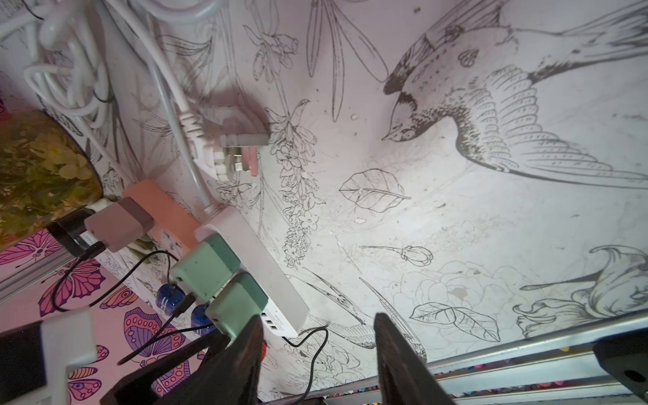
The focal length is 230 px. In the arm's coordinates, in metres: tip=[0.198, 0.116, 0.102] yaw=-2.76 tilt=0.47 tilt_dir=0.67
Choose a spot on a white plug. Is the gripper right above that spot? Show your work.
White plug: at (238, 147)
Going straight down, the gripper lands at: (377, 202)
Offset right in the picture: about -0.097 m
Offset up in the picture: about 0.033 m
Picture right, in the arm's axes = (cos(yaw), sin(yaw)) = (cos(-2.76), sin(-2.76)) = (-0.928, -0.372)
Picture up, in the arm's axes = (-sin(yaw), cos(yaw)) = (0.372, -0.928)
Move = offset right * picture right + offset up * picture up = -0.097 * (-0.928, -0.372) + 0.033 * (0.372, -0.928) = (0.102, 0.005) m
Target = tip + move = (0.198, 0.116) + (0.102, 0.005) = (0.300, 0.121) m
Distance to move = sqrt(0.102^2 + 0.005^2) = 0.102 m
Lined up (within 0.02 m)? 0.102 >= 0.02, so no
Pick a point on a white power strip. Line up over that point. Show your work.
White power strip: at (266, 266)
Going straight down, the gripper lands at: (377, 202)
Offset right in the picture: about -0.104 m
Offset up in the picture: about -0.104 m
Picture right, in the arm's axes = (cos(yaw), sin(yaw)) = (cos(-2.76), sin(-2.76)) = (-0.928, -0.372)
Picture up, in the arm's axes = (-sin(yaw), cos(yaw)) = (0.372, -0.928)
Move = offset right * picture right + offset up * picture up = -0.104 * (-0.928, -0.372) + (-0.104) * (0.372, -0.928) = (0.058, 0.135) m
Target = tip + move = (0.198, 0.116) + (0.058, 0.135) = (0.256, 0.251) m
Distance to move = sqrt(0.058^2 + 0.135^2) = 0.147 m
Lined up already (within 0.02 m)? 0.147 >= 0.02, so no
